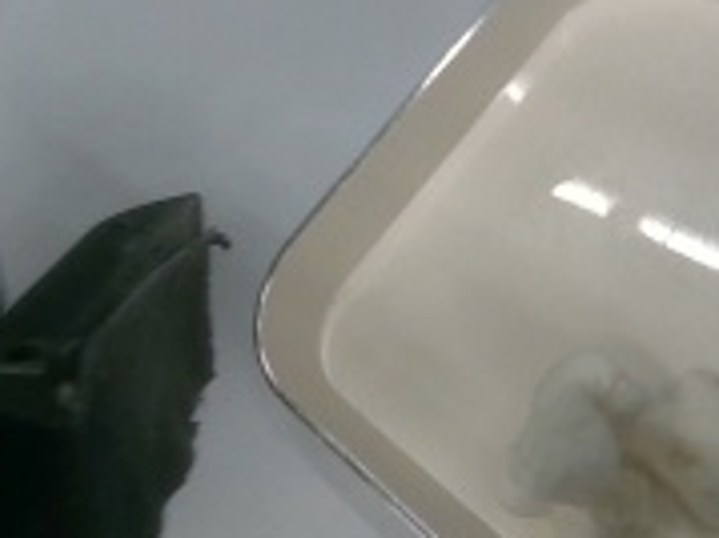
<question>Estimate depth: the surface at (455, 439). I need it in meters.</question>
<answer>0.190 m, roughly.</answer>
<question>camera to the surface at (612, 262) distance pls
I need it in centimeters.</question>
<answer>Estimated at 19.2 cm.</answer>
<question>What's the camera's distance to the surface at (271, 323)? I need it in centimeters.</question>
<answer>21.0 cm.</answer>
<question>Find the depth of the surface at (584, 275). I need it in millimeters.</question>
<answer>194 mm, roughly.</answer>
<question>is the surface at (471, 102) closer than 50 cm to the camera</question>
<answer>yep</answer>
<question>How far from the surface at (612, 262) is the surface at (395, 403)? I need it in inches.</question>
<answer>The distance is about 2.3 in.</answer>
